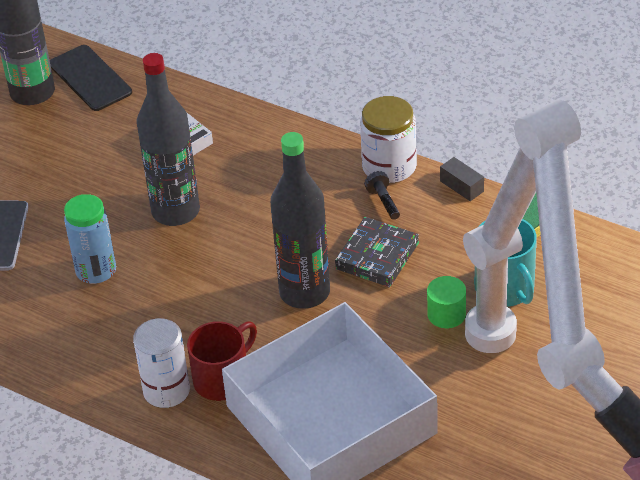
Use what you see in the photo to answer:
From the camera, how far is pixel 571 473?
245.5cm

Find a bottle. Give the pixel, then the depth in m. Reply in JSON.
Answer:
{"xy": [299, 230], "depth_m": 2.572}

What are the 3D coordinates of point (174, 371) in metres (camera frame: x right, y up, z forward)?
(-0.200, -0.181, 2.519)

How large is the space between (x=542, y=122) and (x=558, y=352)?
276mm

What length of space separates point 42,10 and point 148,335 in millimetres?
2143

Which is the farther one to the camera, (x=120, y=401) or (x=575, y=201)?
(x=575, y=201)

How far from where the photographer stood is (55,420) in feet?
11.727

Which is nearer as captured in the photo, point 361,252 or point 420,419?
point 420,419

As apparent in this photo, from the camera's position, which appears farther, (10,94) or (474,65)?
(474,65)

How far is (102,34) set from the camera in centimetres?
440.5

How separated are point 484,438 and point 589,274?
1.136 ft

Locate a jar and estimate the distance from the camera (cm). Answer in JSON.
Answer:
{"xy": [388, 138], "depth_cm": 279.3}

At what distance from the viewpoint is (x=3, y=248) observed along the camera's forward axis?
279.6 centimetres

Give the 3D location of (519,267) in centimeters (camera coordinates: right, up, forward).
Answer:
(28.4, -3.9, 260.8)

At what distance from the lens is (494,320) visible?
8.458ft

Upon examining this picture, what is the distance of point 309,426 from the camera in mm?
2530

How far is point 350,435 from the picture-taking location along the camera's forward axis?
251.5 centimetres

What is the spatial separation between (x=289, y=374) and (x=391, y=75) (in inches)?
69.15

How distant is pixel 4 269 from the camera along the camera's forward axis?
109.08 inches
